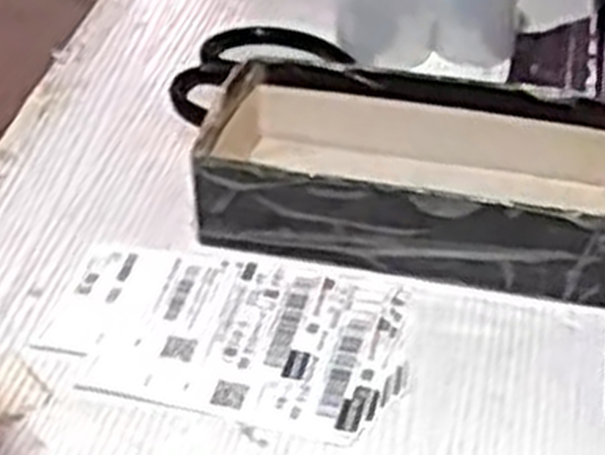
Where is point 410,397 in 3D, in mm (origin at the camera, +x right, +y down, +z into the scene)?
(48, 76, 549)

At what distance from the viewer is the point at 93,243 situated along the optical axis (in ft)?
2.05

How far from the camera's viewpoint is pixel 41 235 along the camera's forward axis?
64.7 cm

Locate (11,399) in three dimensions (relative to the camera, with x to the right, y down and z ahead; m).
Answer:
(-0.127, 0.075, 0.554)

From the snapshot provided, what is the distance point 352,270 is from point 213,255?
70 millimetres

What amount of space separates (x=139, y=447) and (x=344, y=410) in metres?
0.09

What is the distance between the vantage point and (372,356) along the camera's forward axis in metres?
0.56

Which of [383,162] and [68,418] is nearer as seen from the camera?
[68,418]

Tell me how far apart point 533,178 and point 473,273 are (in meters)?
0.09

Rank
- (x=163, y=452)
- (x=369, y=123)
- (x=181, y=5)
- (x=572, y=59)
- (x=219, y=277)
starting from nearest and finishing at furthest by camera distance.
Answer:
(x=163, y=452)
(x=219, y=277)
(x=369, y=123)
(x=572, y=59)
(x=181, y=5)

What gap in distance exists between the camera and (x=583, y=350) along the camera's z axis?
0.57m

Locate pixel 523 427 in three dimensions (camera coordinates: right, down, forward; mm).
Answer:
(97, 88, 535)

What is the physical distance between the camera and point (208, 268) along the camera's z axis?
61.1 cm

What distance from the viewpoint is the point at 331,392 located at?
0.55 meters

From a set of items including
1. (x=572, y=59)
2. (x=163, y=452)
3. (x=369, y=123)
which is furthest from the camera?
(x=572, y=59)

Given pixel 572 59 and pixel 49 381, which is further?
pixel 572 59

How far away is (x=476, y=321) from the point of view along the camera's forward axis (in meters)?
0.59

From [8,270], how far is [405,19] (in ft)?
0.94

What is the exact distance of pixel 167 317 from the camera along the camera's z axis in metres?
0.58

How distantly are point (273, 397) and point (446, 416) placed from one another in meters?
0.08

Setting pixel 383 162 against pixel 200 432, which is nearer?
pixel 200 432

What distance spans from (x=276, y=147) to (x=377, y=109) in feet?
0.21

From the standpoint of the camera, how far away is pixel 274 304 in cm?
59.3
